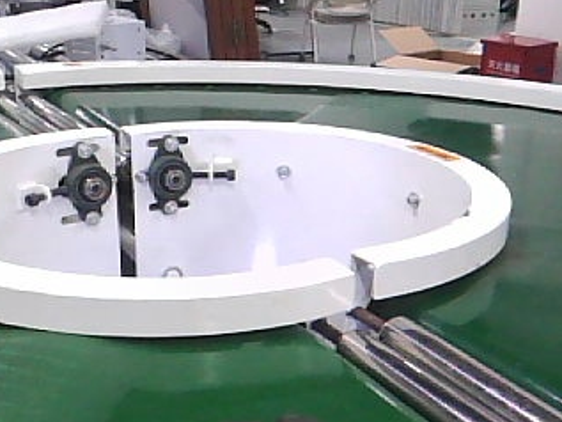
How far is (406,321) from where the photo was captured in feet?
2.32

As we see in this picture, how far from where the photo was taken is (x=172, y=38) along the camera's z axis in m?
2.39

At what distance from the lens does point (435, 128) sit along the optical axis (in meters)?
1.43

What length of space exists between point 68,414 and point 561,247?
546mm

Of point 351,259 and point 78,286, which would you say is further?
point 351,259

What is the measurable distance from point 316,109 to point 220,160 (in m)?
0.40

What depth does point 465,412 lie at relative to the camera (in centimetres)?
57.7

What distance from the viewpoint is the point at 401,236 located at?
3.610ft

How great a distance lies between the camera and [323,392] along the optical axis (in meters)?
0.59

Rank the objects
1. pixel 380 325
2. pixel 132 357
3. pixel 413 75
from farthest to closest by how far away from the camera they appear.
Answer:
pixel 413 75 → pixel 380 325 → pixel 132 357

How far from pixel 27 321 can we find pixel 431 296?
1.112ft

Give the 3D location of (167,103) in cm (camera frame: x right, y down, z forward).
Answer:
(-20.1, -19.0, 156.5)

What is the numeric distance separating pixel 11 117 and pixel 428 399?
3.347 feet

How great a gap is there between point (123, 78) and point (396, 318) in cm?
111.2

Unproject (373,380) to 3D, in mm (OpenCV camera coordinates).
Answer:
(66, 122, 624)

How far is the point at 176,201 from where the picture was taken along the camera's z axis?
119.9cm

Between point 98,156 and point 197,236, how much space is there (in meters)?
0.18

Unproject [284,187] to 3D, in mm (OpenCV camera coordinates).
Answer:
(5, -33, 1204)

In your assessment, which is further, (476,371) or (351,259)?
(351,259)

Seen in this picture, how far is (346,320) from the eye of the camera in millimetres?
702

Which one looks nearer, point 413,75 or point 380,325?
point 380,325

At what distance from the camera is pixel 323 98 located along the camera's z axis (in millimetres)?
1644

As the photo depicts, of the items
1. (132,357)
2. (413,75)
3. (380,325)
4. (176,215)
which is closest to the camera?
(132,357)
